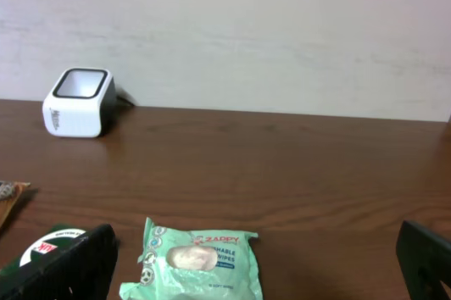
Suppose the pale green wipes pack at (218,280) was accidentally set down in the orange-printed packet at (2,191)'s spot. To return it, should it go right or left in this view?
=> right
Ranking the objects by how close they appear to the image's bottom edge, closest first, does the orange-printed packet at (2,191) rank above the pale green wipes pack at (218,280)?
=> no
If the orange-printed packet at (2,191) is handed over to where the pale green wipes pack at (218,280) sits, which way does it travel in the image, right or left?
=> right
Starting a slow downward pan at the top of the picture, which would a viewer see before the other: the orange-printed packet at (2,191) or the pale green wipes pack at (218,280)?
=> the orange-printed packet
